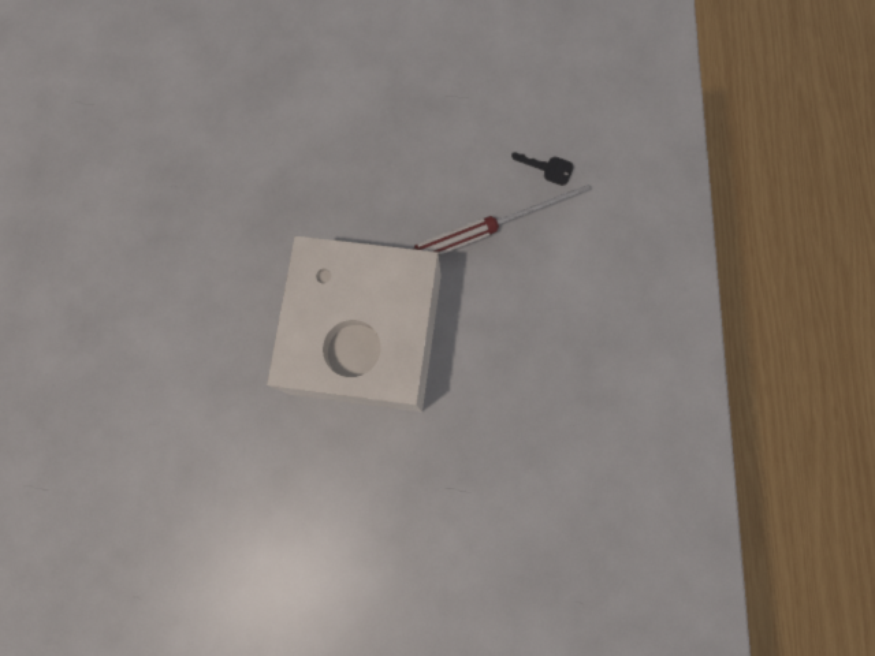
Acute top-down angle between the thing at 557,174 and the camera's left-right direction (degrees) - 22 deg
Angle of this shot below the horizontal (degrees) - 78 deg
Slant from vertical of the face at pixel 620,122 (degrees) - 90 deg
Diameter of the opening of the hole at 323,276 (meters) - 0.01 m
